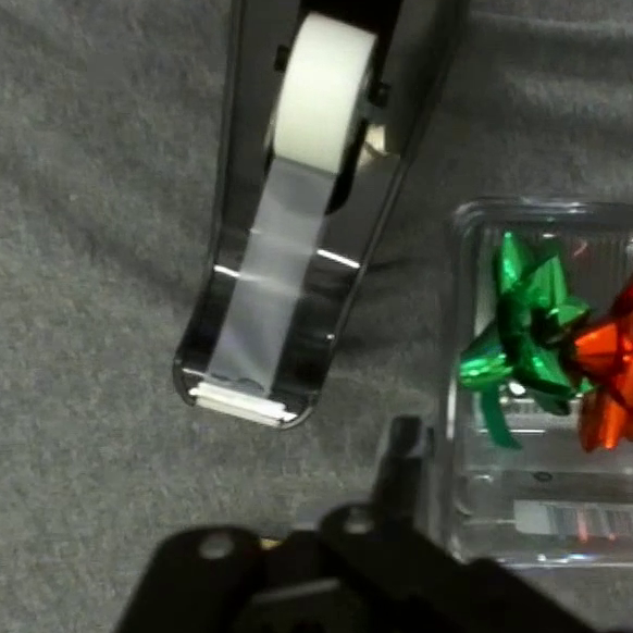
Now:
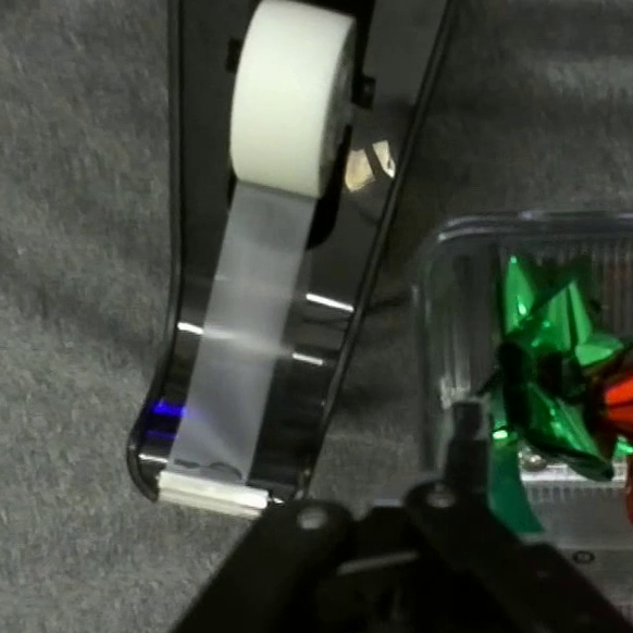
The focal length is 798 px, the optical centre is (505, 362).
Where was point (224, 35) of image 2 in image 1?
[274, 40]
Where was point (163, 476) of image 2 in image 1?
[201, 386]
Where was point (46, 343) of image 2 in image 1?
[92, 277]
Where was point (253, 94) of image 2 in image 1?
[296, 90]
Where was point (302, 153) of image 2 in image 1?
[330, 139]
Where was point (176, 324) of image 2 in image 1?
[213, 267]
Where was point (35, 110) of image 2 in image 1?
[98, 81]
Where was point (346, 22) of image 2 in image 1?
[371, 39]
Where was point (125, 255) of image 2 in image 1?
[164, 208]
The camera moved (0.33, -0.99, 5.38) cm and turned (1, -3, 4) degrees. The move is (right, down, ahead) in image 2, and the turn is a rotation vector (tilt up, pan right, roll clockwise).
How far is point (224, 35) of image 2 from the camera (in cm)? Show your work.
Match in image 1: (274, 40)
Lens distortion: small
Without the rotation = (274, 40) rotated by (-1, 3, -4) degrees = (299, 76)
Disparity in x = 299 - 224 = 75 px
Pixels from centre = 299 - 505 = -206 px
Depth = (focal length · move right - pixels from centre · move ahead) / disparity = (798 · 0.33 - (-206) · 5.38) / 75 = (263.34 - (-1108.28)) / 75 = 1371.62 / 75 = 18.3 cm
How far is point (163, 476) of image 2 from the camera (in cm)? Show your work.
Match in image 1: (201, 386)
Lens distortion: small
Without the rotation = (201, 386) rotated by (-1, 3, -4) degrees = (251, 419)
Disparity in x = 251 - 163 = 88 px
Pixels from centre = 251 - 505 = -254 px
Depth = (focal length · move right - pixels from centre · move ahead) / disparity = (798 · 0.33 - (-254) · 5.38) / 88 = (263.34 - (-1366.52)) / 88 = 1629.86 / 88 = 18.5 cm
